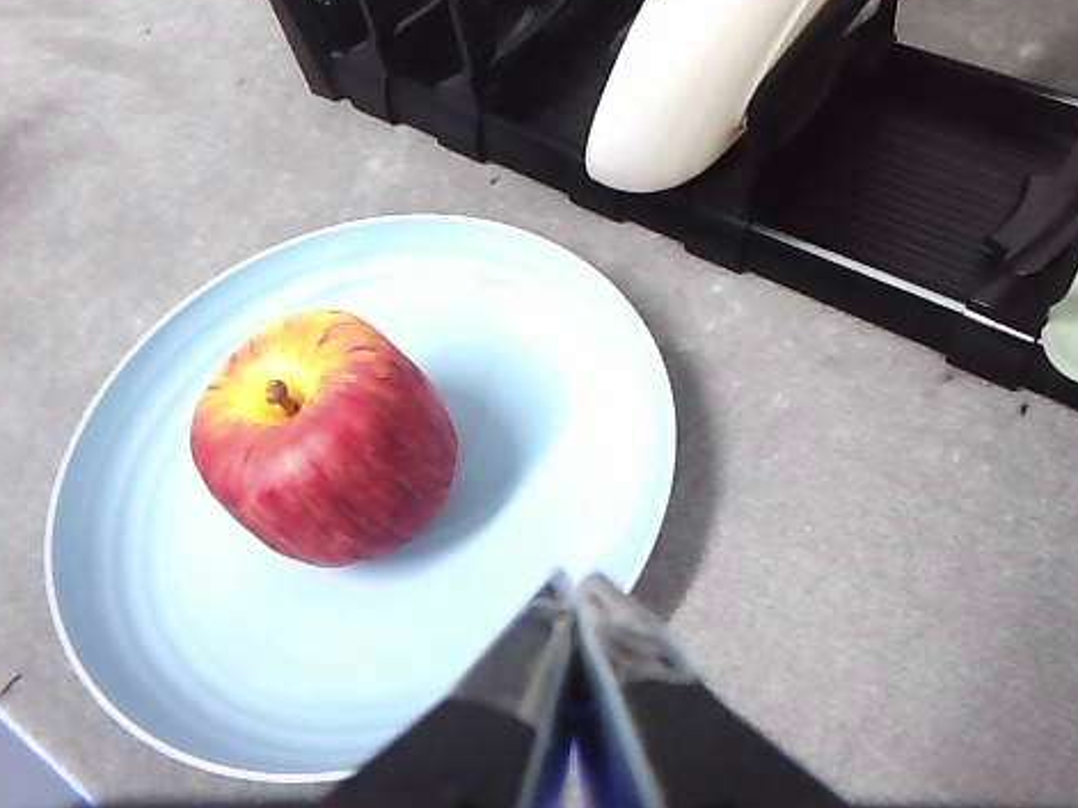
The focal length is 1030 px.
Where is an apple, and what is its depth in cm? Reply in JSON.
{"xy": [323, 438], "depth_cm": 27.6}
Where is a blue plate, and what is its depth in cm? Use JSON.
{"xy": [536, 397], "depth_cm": 35.1}
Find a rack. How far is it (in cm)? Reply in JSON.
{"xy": [880, 156], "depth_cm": 38.2}
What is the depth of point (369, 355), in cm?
29.0
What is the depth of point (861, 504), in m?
0.315
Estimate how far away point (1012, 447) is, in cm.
31.8
